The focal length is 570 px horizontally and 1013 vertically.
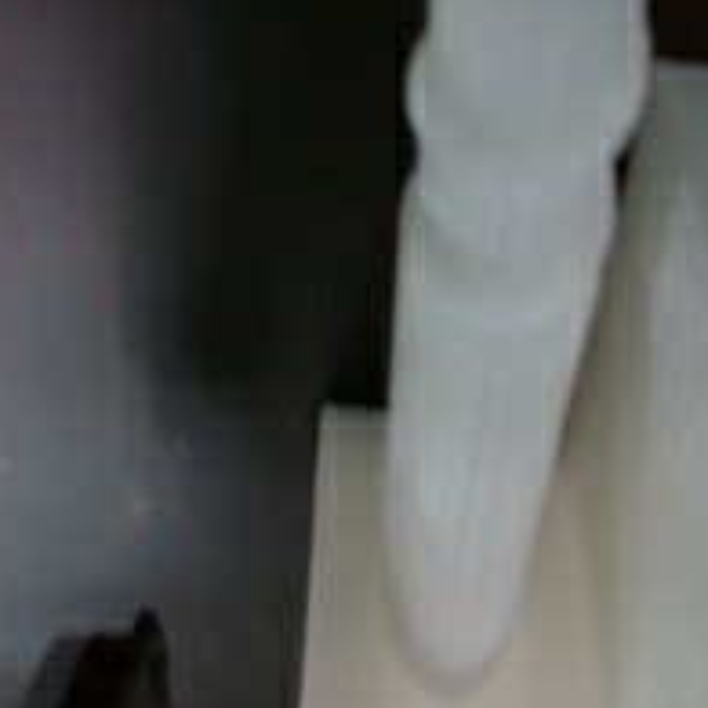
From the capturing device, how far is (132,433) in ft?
0.267

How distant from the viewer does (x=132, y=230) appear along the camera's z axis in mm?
66

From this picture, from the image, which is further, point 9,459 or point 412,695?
point 9,459

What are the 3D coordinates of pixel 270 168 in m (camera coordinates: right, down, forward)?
(-0.009, -0.011, 0.061)

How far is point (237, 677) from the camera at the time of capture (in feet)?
0.364

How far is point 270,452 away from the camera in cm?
8.1

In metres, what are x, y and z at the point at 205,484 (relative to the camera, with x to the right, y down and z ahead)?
(-0.022, 0.011, 0.085)

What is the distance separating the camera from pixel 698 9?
5.2cm

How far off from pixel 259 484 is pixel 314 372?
0.017 metres

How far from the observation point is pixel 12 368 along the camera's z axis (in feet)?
0.253

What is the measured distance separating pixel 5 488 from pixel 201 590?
30 millimetres

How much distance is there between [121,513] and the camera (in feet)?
0.295

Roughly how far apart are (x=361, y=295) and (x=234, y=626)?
5.2 centimetres

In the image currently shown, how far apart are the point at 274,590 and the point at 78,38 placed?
0.191 feet

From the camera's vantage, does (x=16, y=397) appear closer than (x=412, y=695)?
No

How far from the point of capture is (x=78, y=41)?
0.056m

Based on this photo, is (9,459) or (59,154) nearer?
(59,154)

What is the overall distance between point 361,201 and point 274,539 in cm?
4.1

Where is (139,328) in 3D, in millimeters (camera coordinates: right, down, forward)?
(-27, -2, 72)

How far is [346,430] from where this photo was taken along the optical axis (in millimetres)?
75
